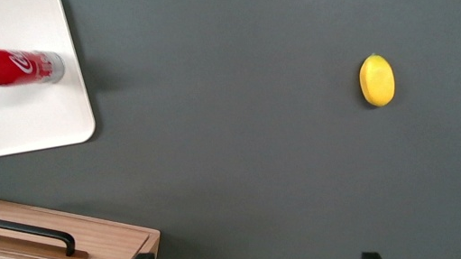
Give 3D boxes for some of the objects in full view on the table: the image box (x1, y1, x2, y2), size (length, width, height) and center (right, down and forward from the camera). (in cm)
yellow lemon: [359, 54, 395, 106]; [8.4, 5.0, 4.0]; [23.6, -8.1, 54.9] cm

